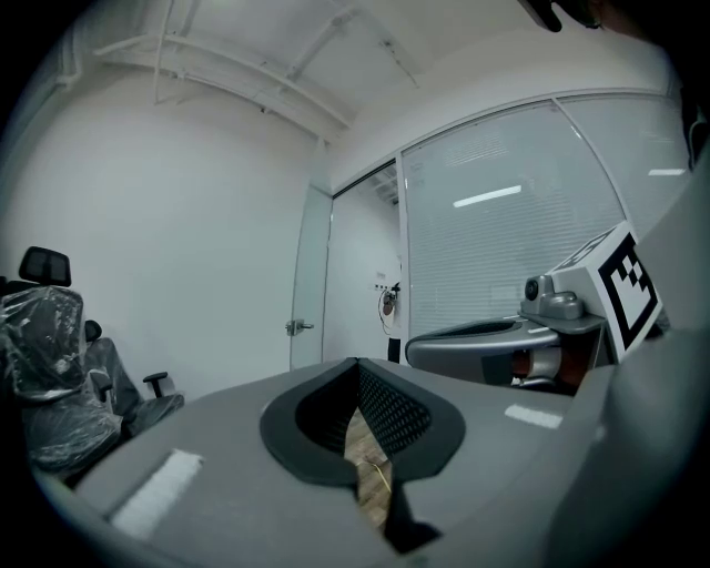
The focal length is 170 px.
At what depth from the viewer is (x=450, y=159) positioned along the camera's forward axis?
79.7 centimetres

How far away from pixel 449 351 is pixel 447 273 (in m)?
0.804

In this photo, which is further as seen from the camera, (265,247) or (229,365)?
(265,247)

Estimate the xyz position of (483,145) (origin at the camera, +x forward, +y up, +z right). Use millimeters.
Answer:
(652, 774, 728)

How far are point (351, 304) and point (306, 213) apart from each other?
74.4 cm

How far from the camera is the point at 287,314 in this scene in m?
1.535

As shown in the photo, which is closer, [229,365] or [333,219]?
[229,365]

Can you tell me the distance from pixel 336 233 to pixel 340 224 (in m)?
0.090

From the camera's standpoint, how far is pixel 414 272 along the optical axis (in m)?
0.921

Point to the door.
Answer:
(311, 277)

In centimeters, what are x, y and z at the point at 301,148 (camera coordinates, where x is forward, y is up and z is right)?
(172.6, 168.4, -67.9)

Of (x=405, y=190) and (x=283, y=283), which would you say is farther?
(x=283, y=283)

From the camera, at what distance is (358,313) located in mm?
1223

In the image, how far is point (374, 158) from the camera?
1251mm

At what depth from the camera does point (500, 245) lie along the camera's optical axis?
2.011ft

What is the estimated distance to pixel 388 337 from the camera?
3.336 feet

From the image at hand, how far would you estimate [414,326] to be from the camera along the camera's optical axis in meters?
0.876

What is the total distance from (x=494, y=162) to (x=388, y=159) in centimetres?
77.9
